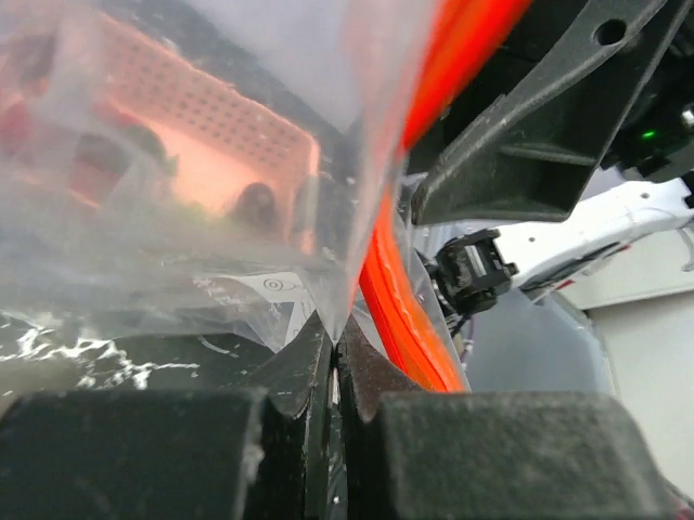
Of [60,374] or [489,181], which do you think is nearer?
[489,181]

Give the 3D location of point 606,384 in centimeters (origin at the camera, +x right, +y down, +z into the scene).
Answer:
(52.9, 24.0, 83.2)

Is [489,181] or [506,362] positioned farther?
[506,362]

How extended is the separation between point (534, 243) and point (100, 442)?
0.495 metres

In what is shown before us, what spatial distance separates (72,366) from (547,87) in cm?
34.5

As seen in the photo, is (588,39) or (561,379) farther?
(561,379)

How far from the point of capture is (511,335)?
0.706 metres

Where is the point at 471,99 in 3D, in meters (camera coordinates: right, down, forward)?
(0.056, -0.069, 0.179)

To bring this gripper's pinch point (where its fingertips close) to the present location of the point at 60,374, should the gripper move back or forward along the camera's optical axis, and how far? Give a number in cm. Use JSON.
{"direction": "forward", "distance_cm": 15.5}

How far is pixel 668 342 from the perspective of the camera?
7.599 ft

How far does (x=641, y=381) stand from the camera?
7.663 feet

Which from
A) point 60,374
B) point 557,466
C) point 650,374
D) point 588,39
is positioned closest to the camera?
point 557,466

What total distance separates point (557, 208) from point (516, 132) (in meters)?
0.045

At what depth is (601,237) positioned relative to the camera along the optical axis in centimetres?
44.5

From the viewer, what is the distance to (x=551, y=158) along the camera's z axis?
0.144 m

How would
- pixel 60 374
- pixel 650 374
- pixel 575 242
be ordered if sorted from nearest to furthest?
pixel 60 374 → pixel 575 242 → pixel 650 374

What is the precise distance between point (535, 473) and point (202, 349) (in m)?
0.380

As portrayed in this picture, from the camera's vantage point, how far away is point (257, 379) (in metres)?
0.084

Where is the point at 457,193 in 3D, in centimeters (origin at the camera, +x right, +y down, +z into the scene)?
(3.5, -2.1, 12.6)

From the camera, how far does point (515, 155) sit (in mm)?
136

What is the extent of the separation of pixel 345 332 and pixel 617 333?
2.996m

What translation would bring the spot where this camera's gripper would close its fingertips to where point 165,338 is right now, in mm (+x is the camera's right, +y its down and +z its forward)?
(-147, 46, 214)

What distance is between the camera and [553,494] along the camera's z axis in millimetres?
29

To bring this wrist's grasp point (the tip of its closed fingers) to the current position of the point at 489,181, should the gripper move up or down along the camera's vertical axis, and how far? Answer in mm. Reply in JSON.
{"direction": "up", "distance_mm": 45}

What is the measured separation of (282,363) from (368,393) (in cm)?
2.5

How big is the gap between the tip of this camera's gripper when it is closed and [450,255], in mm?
377

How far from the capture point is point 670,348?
2.300 meters
